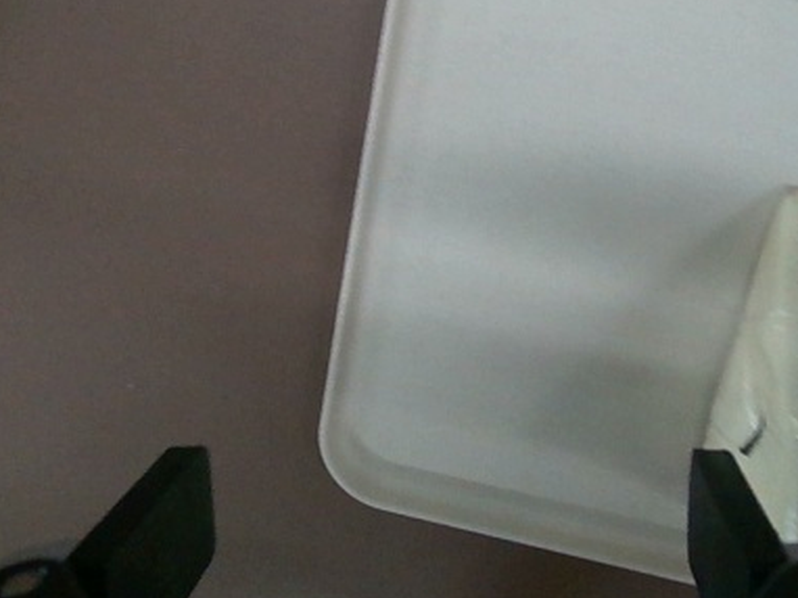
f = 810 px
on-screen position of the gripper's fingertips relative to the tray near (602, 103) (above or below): below
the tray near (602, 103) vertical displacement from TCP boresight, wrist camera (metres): 0.063 up
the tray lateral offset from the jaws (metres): 0.047 right
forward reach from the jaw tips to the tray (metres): 0.175
